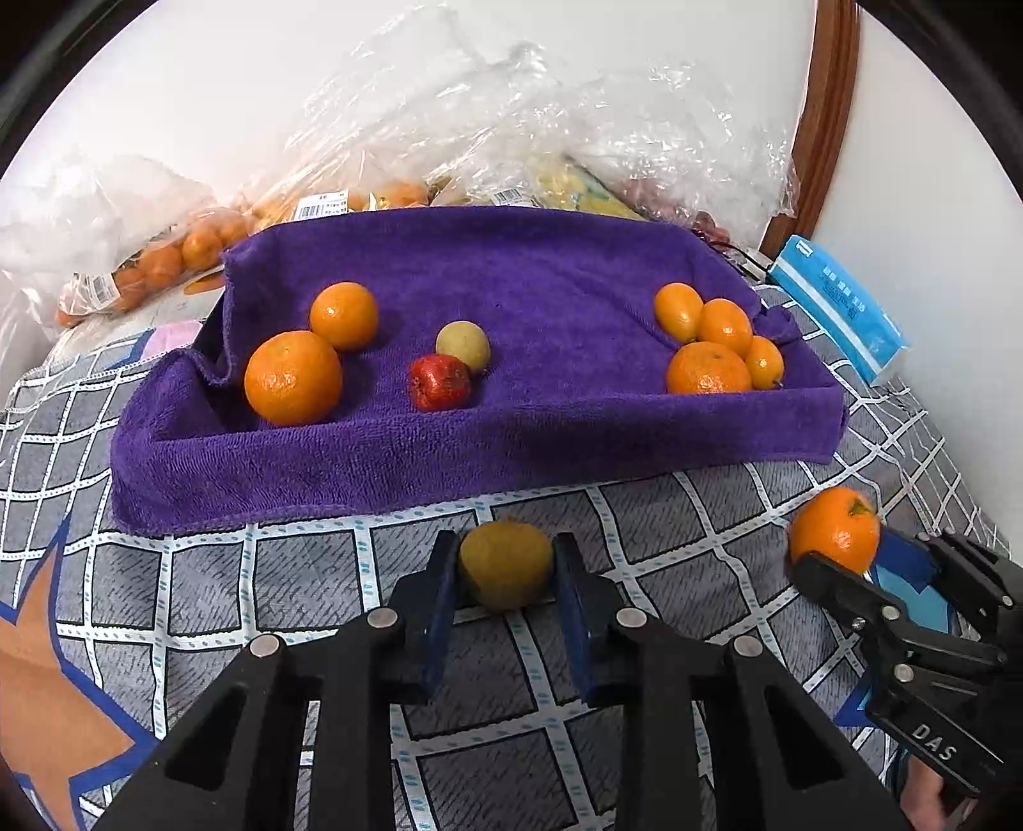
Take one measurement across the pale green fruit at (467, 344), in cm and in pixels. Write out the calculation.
Physical size ≈ 2.5 cm
Opposite edges: (441, 329), (490, 358)
Size in pixels = sqrt((490 - 441)^2 + (358 - 329)^2) = 57 px
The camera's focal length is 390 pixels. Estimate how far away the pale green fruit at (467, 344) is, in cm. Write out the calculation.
Distance from the camera = focal length * physical size / size in pixels = 390 * 2.5 / 57 = 17.1 cm
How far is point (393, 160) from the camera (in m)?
0.263
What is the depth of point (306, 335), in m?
0.137
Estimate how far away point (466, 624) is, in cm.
11.0
